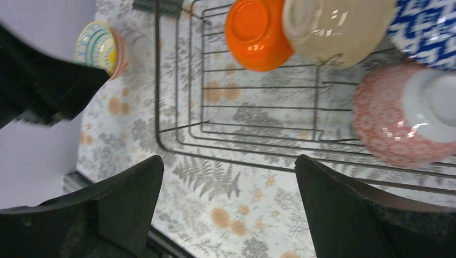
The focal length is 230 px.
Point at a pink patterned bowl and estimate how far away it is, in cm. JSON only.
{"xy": [404, 103], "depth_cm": 20.8}
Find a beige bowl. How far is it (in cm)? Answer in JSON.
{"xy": [334, 29], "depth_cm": 21.8}
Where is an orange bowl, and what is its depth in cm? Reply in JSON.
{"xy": [262, 50], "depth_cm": 30.9}
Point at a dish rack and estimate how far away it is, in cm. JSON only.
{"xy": [254, 118], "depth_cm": 39.3}
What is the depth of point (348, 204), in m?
0.083
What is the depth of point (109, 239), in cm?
8.5
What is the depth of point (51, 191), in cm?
68.2
